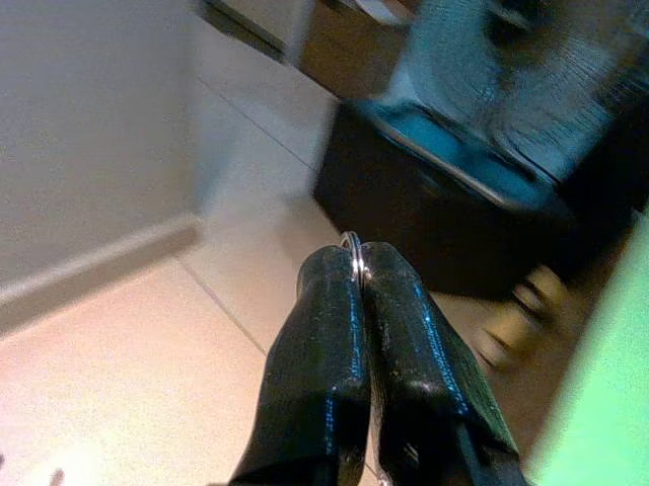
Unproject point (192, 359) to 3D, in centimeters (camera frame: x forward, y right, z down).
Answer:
(77.4, -25.1, 23.1)

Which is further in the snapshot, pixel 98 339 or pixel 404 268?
pixel 98 339

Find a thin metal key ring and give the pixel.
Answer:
[352,243]

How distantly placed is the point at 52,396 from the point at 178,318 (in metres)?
0.238

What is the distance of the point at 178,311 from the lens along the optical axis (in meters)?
0.831

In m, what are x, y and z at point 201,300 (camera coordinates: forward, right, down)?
(0.856, -0.258, 0.130)

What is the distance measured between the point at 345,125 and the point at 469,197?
349mm

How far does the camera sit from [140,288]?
0.848m

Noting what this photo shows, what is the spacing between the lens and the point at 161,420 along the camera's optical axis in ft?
2.283

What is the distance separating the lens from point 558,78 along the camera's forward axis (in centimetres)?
82.8

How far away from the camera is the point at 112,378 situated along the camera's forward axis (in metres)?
0.724

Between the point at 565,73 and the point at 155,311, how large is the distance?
0.951 meters

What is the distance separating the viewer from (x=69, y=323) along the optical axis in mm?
773

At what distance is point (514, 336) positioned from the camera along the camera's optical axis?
2.994ft

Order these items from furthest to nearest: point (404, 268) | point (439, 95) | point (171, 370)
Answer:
point (439, 95), point (171, 370), point (404, 268)

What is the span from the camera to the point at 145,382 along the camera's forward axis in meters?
0.732

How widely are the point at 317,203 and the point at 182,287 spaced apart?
0.445 metres

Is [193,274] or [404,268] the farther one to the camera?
[193,274]
